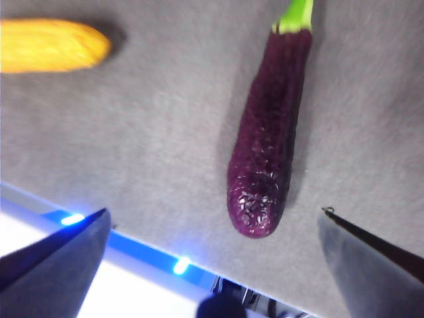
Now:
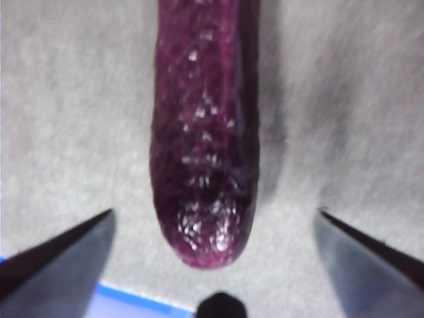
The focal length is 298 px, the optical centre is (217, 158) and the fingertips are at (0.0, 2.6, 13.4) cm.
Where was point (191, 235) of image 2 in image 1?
[248, 214]
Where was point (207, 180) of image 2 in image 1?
[262, 183]
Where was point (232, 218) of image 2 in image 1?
[273, 206]
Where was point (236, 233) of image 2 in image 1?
[273, 216]
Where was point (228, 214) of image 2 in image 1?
[271, 204]
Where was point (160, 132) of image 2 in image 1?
[239, 155]
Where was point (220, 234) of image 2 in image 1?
[265, 215]
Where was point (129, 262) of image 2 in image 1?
[190, 238]
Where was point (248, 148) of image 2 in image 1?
[286, 170]
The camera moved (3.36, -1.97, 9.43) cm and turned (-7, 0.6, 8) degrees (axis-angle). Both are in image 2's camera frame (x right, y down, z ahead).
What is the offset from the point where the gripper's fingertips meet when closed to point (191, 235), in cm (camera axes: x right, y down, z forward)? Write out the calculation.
Match in image 1: (248, 214)
Lens distortion: small
Corrected for the turn = (248, 214) rotated by (7, -0.6, -8) degrees = (249, 173)
Disparity in y = 173 - 235 = -62 px
Pixels from centre = 173 - 158 = 15 px
Depth = (focal length * move down - pixels from centre * move ahead) / disparity = (298 * (-1.97) - 15 * 9.43) / (-62) = (-587.06 - 141.45) / (-62) = -728.51 / (-62) = 11.8 cm
Right of the camera = (x - centre x) * depth / focal length = (191 - 217) * 11.8 / 298 = -1.0 cm
Down from the camera = (y - centre y) * depth / focal length = (235 - 158) * 11.8 / 298 = 3.0 cm
From the fingertips = (right, down, depth) - fingertips = (-1.0, 3.0, 11.8) - (0.0, 2.6, 13.4) = (-1.0, 0.4, -1.6) cm
If I closed now, would that point be between the fingertips? yes
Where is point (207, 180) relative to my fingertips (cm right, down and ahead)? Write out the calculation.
Match in image 1: (262, 183)
Lens distortion: small
Corrected for the turn = (262, 183) rotated by (7, -0.6, -8) degrees = (259, 140)
Disparity in x = 259 - 207 = 52 px
Pixels from centre = 259 - 217 = 42 px
Depth = (focal length * move right - pixels from centre * move ahead) / disparity = (298 * 3.36 - 42 * 9.43) / 52 = (1001.28 - 396.06) / 52 = 605.22 / 52 = 11.6 cm
Right of the camera = (x - centre x) * depth / focal length = (207 - 217) * 11.6 / 298 = -0.4 cm
Down from the camera = (y - centre y) * depth / focal length = (180 - 158) * 11.6 / 298 = 0.9 cm
From the fingertips = (right, down, depth) - fingertips = (-0.4, 0.9, 11.6) - (0.0, 2.6, 13.4) = (-0.4, -1.7, -1.8) cm
If I closed now, would that point be between the fingertips? no
